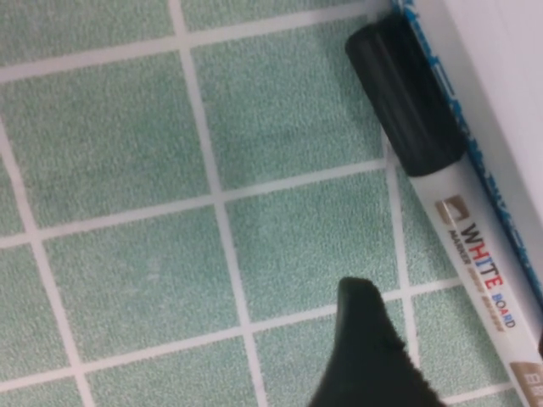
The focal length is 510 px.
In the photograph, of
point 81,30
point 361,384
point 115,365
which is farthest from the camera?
point 115,365

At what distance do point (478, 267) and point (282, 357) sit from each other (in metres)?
0.060

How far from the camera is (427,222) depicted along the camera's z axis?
14.7 cm

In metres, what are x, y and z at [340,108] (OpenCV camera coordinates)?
(0.018, -0.026, 0.136)

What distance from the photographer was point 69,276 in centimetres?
13.7

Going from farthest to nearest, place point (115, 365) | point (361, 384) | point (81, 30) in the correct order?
point (115, 365)
point (81, 30)
point (361, 384)

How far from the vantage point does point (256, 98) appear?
0.133 metres

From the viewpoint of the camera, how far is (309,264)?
145 millimetres

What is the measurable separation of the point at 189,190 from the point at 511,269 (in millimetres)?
88

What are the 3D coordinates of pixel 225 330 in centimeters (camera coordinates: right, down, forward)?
(-1.4, 3.5, 14.6)

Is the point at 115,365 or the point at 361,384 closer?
the point at 361,384

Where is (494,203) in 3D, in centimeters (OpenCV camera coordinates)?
(5.7, -0.1, 13.5)

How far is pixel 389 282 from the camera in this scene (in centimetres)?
15.0

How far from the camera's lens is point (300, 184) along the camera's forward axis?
5.49 inches

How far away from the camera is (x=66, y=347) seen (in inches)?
5.57

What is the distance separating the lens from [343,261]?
0.146 metres

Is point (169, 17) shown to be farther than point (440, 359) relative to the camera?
No

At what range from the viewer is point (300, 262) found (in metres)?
0.145

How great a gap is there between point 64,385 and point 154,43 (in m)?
0.095

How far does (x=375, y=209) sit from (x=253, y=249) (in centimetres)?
3.6

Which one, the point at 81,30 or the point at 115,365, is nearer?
the point at 81,30

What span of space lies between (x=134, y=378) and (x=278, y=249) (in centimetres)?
5.4

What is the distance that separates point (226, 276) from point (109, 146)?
0.152 ft
